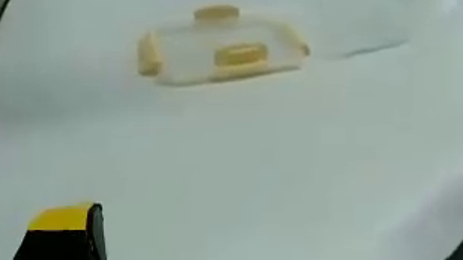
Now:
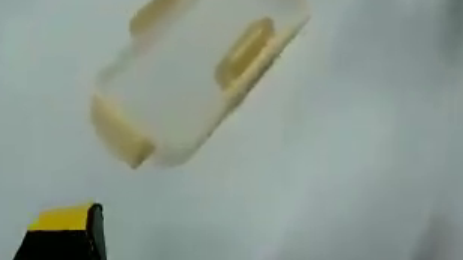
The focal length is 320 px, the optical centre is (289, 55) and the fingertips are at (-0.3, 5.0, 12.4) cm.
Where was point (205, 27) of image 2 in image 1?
[234, 39]
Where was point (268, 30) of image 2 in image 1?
[261, 52]
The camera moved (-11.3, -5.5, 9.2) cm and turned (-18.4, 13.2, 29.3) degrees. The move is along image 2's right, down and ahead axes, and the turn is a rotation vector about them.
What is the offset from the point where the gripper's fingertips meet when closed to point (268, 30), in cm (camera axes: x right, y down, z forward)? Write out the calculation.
In image 1: (261, 52)
Lens distortion: small
Without the rotation = (261, 52) rotated by (18.4, -13.2, -29.3) degrees = (158, -17)
Parallax in x = 158 - 268 = -110 px
Pixels from centre = 158 - 289 = -131 px
Depth = (focal length * move right - pixels from centre * move ahead) / parallax = (320 * (-11.3) - (-131) * 9.2) / (-110) = (-3616 - (-1205.2)) / (-110) = -2410.8 / (-110) = 21.9 cm
Right of the camera = (x - centre x) * depth / focal length = (268 - 289) * 21.9 / 320 = -1.4 cm
Down from the camera = (y - centre y) * depth / focal length = (30 - 55) * 21.9 / 320 = -1.7 cm
From the fingertips = (right, down, depth) - fingertips = (-1.4, -1.7, 21.9) - (-0.3, 5.0, 12.4) = (-1.1, -6.7, 9.5) cm
Would closing now pinch that exact spot? no
